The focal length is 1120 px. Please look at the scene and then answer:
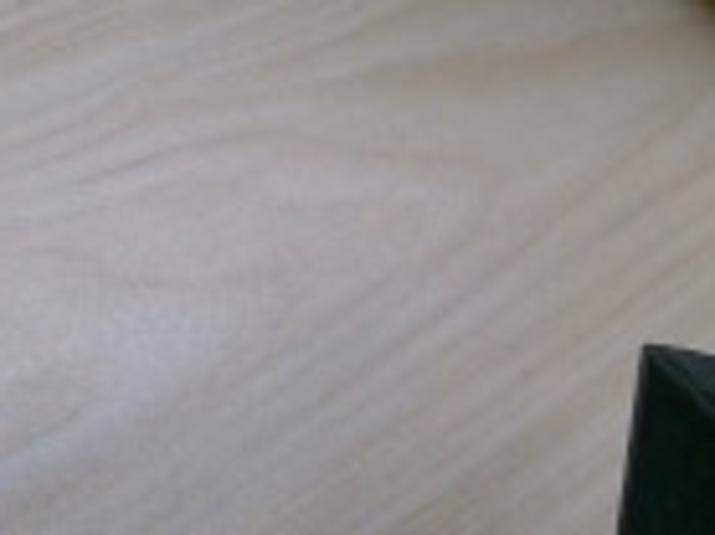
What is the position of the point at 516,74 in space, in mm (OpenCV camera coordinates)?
(24, -29, 178)

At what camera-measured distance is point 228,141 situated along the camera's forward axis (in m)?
0.158

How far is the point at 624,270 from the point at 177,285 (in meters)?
0.062

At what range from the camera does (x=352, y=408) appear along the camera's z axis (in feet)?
0.454

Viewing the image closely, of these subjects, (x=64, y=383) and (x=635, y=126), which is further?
(x=635, y=126)

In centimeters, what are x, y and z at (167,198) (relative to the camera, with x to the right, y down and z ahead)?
(-2.6, -0.9, 15.1)

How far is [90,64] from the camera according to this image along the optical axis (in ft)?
0.528

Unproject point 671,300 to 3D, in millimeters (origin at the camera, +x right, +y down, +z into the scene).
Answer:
(42, 5, 160)

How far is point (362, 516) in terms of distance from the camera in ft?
0.429

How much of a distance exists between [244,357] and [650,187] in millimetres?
69

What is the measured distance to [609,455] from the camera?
5.64 inches

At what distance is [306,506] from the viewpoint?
13.0 cm

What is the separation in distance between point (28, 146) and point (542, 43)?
82 mm

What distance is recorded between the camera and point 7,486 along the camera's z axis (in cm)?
12.2

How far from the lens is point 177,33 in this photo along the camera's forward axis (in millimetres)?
168

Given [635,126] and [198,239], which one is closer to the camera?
[198,239]

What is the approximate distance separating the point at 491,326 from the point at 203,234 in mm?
40

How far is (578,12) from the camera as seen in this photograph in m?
0.189

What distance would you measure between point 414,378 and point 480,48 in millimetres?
61
